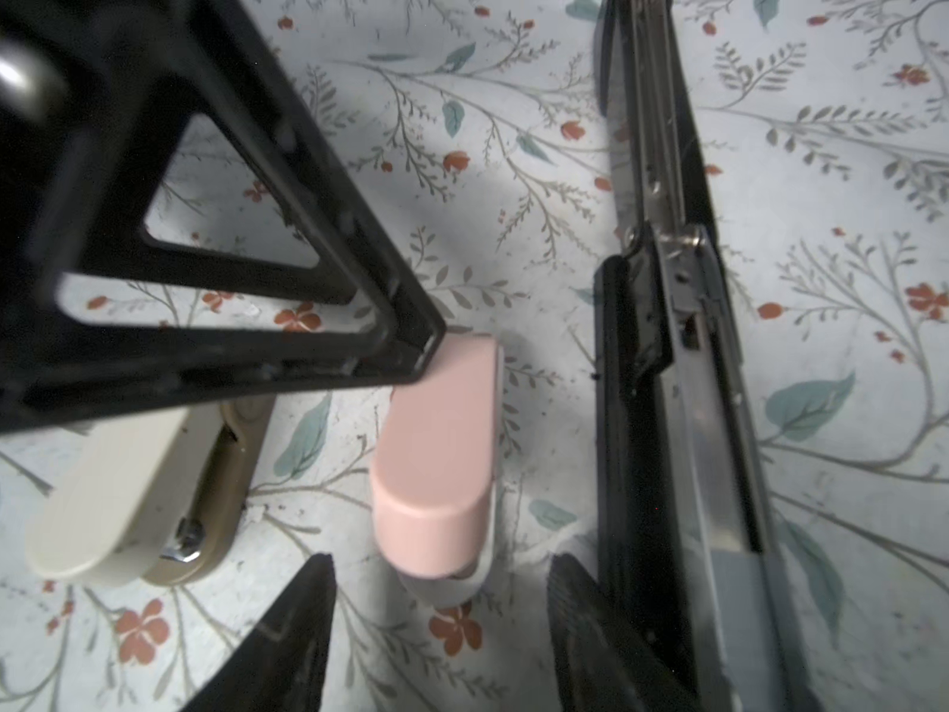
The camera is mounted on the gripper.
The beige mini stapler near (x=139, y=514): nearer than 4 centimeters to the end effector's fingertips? No.
